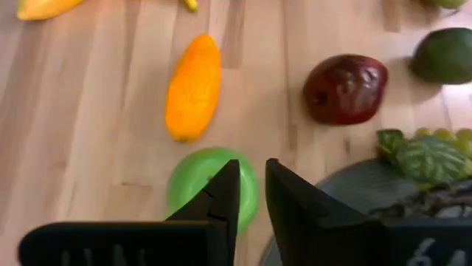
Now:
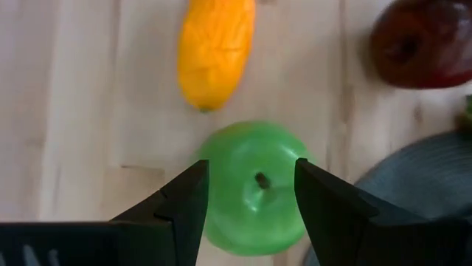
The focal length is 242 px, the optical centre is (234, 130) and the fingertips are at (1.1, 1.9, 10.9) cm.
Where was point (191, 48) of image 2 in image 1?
[173, 100]
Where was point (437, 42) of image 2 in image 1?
[339, 94]
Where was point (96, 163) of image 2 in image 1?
[103, 181]
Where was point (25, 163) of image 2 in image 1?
[50, 181]
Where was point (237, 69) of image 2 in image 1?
[206, 114]
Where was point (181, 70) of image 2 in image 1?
[166, 114]
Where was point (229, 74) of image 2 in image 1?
[199, 118]
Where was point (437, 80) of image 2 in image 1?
[345, 120]
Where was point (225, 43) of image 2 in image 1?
[196, 97]
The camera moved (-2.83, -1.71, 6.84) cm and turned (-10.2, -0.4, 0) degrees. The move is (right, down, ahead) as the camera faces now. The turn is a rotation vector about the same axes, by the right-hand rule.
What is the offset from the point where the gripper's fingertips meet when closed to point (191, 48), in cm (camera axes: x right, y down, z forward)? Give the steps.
Match in image 1: (173, 100)
Lens distortion: small
Without the rotation = (173, 100) rotated by (10.2, 0.4, 0) degrees = (172, 55)
Disparity in x = 172 - 191 = -19 px
Pixels from centre = 172 - 234 = -62 px
Depth = (focal length * move right - pixels from centre * move ahead) / disparity = (242 * (-2.83) - (-62) * 6.84) / (-19) = (-684.86 - (-424.08)) / (-19) = -260.78 / (-19) = 13.7 cm
Right of the camera = (x - centre x) * depth / focal length = (191 - 234) * 13.7 / 242 = -2.4 cm
Down from the camera = (y - centre y) * depth / focal length = (48 - 130) * 13.7 / 242 = -4.6 cm
From the fingertips = (right, down, depth) - fingertips = (-2.4, -4.6, 13.7) - (1.1, 1.9, 10.9) = (-3.5, -6.5, 2.8) cm
Would the fingertips close on that exact spot? no
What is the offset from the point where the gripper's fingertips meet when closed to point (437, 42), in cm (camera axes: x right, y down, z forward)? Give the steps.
Match in image 1: (339, 94)
Lens distortion: small
Without the rotation = (339, 94) rotated by (10.2, 0.4, 0) degrees = (346, 48)
Disparity in x = 346 - 437 = -91 px
Pixels from centre = 346 - 234 = 112 px
Depth = (focal length * move right - pixels from centre * move ahead) / disparity = (242 * (-2.83) - 112 * 6.84) / (-91) = (-684.86 - 766.08) / (-91) = -1450.94 / (-91) = 15.9 cm
Right of the camera: about 13.6 cm
Down from the camera: about -5.8 cm
From the fingertips = (right, down, depth) - fingertips = (13.6, -5.8, 15.9) - (1.1, 1.9, 10.9) = (12.5, -7.7, 5.0) cm
Would the fingertips close on that exact spot? no
